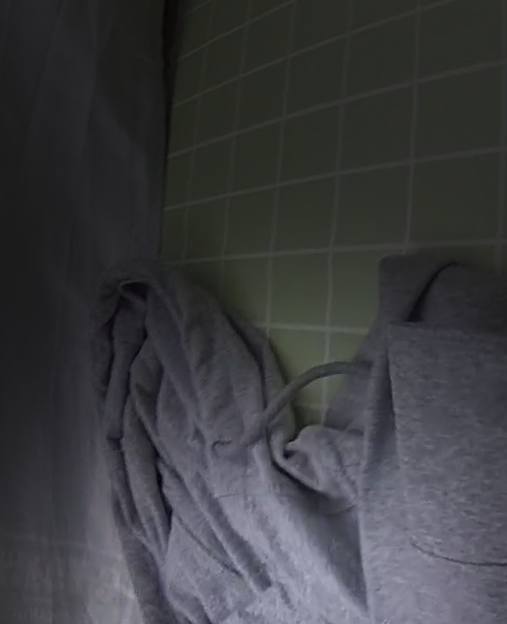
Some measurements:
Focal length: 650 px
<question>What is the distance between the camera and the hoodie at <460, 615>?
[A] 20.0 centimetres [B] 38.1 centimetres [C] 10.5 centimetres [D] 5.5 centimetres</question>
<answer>[A]</answer>
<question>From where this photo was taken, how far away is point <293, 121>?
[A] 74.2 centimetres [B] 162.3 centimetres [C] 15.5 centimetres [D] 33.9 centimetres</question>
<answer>[D]</answer>
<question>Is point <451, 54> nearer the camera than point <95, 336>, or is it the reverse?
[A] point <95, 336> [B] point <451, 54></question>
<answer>[B]</answer>
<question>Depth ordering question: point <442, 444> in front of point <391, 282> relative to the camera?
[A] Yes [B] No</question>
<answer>[A]</answer>
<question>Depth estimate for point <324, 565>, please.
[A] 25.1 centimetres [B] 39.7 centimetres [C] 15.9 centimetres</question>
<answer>[A]</answer>
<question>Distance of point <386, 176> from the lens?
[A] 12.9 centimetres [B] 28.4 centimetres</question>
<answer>[B]</answer>
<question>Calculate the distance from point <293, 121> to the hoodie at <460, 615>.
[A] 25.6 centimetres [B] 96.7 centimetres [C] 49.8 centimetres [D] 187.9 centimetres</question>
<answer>[A]</answer>
